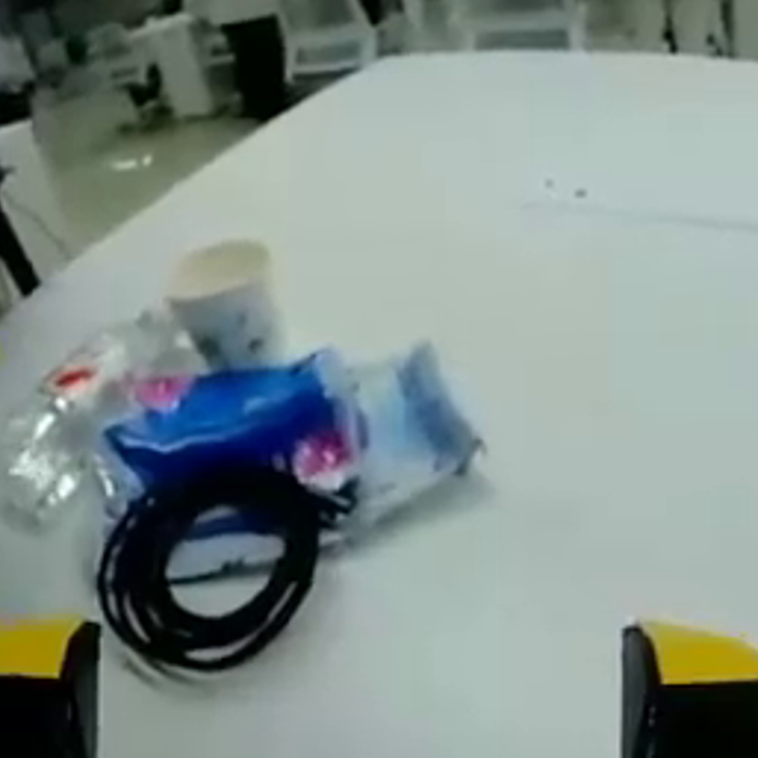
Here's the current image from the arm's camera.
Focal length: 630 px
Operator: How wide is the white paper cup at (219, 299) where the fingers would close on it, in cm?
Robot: 5.8 cm
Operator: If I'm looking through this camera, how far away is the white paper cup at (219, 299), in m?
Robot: 0.354 m
